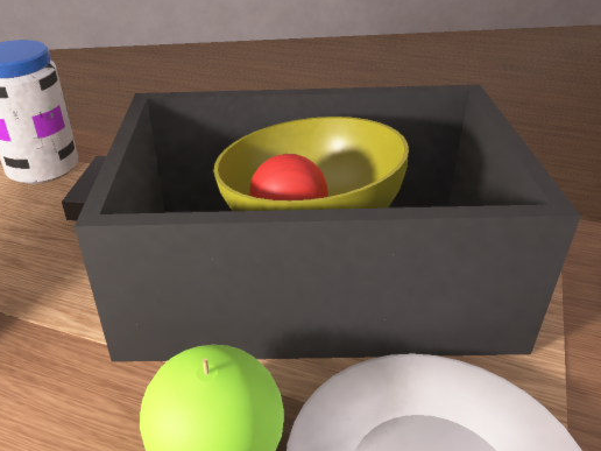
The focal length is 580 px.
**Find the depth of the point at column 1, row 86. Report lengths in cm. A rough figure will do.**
53 centimeters

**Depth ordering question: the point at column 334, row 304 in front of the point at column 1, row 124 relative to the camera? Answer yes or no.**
Yes

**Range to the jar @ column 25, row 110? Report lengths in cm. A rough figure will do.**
55 centimeters

